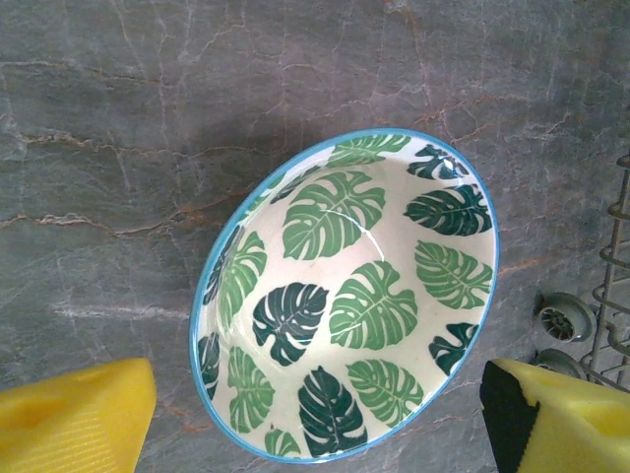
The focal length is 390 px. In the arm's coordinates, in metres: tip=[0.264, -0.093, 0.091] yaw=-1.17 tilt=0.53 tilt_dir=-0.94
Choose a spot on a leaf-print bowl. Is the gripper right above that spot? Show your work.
Leaf-print bowl: pixel (346, 286)
Spot straight below the gripper: (233, 283)
Gap right in the image ≈ 0.055 m
Gap up in the image ≈ -0.018 m
Image right, in the arm's axes = (cos(yaw), sin(yaw)) = (cos(-1.17), sin(-1.17)) = (0.390, -0.921)
Image up, in the arm's axes = (-sin(yaw), cos(yaw)) = (0.921, 0.390)
Move = gap right × image right + gap up × image up = 0.055 × (0.390, -0.921) + (-0.018) × (0.921, 0.390) = (0.005, -0.058) m
Target = tip + move = (0.264, -0.093) + (0.005, -0.058) = (0.269, -0.151) m
Distance to move = √(0.005² + (-0.058)²) = 0.058 m
Lined up (within 0.02 m)? 0.058 ≥ 0.02, so no
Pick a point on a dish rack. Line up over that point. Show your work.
Dish rack: pixel (565, 315)
Spot straight below the gripper: (233, 283)
Gap right in the image ≈ 0.225 m
Gap up in the image ≈ -0.077 m
Image right, in the arm's axes = (cos(yaw), sin(yaw)) = (cos(-1.17), sin(-1.17)) = (0.390, -0.921)
Image up, in the arm's axes = (-sin(yaw), cos(yaw)) = (0.921, 0.390)
Move = gap right × image right + gap up × image up = 0.225 × (0.390, -0.921) + (-0.077) × (0.921, 0.390) = (0.017, -0.237) m
Target = tip + move = (0.264, -0.093) + (0.017, -0.237) = (0.281, -0.330) m
Distance to move = √(0.017² + (-0.237)²) = 0.238 m
Lined up before moving (within 0.02 m)? 0.238 ≥ 0.02, so no
